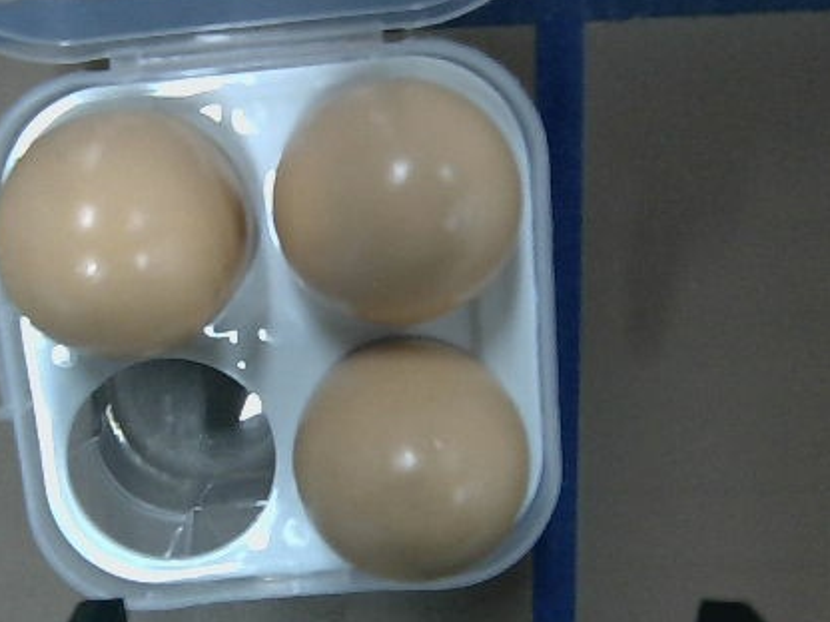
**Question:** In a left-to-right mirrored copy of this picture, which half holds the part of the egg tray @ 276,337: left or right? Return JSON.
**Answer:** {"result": "right"}

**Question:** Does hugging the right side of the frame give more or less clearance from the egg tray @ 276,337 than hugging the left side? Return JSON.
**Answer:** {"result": "more"}

